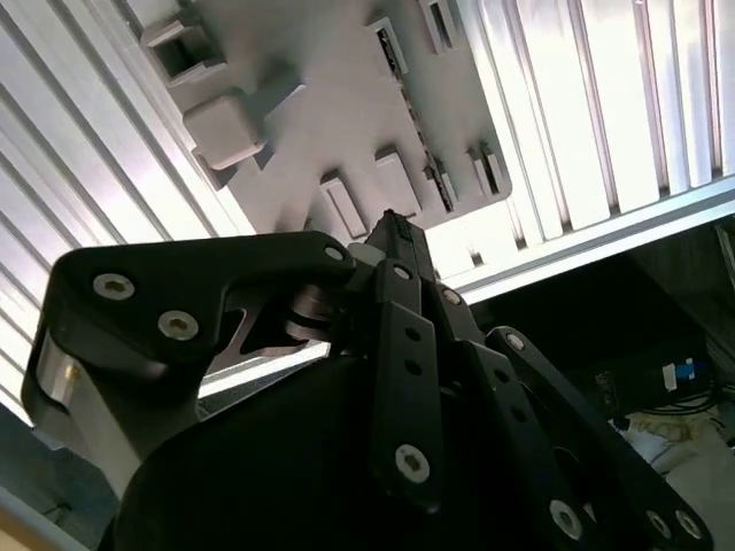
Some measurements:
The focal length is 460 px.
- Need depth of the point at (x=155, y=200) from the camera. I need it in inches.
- 14.9 inches.
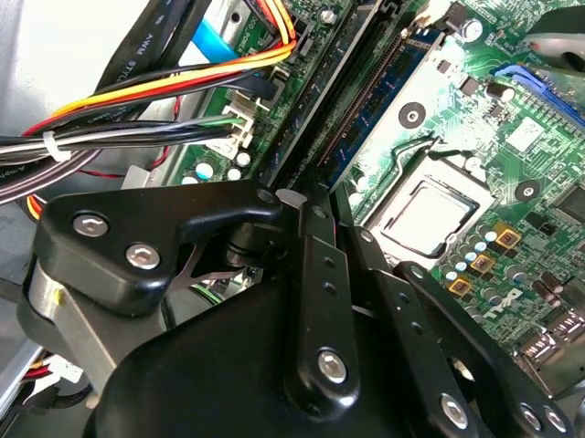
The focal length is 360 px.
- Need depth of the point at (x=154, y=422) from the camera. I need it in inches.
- 2.0 inches.
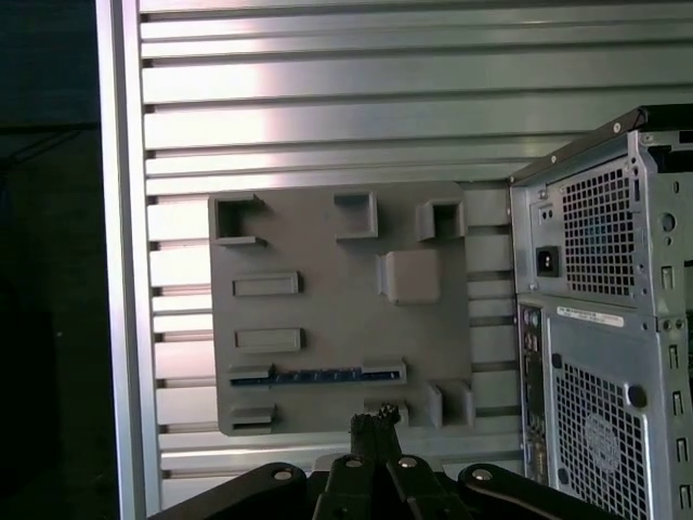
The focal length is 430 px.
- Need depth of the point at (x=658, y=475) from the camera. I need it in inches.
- 8.2 inches.
